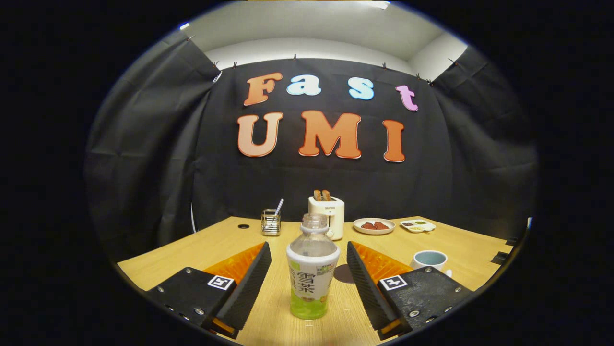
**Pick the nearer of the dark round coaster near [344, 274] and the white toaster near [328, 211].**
dark round coaster

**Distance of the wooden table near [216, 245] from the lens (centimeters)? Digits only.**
35.6

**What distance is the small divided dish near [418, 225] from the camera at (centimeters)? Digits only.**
54.5

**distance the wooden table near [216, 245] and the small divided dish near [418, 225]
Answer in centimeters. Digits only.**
77.1

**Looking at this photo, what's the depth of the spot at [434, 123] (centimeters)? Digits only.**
85.8

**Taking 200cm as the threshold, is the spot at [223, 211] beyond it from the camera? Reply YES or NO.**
NO.

